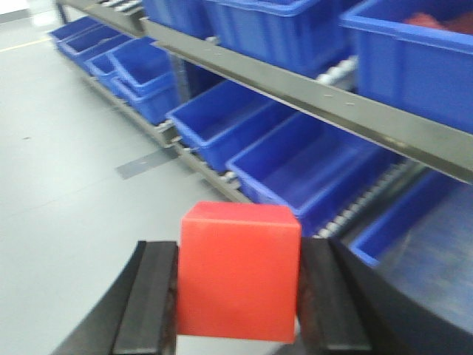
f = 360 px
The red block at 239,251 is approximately 3.5 cm in width.
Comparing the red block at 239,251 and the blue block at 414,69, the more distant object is the blue block.
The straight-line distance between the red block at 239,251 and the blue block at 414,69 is 56.1 cm.
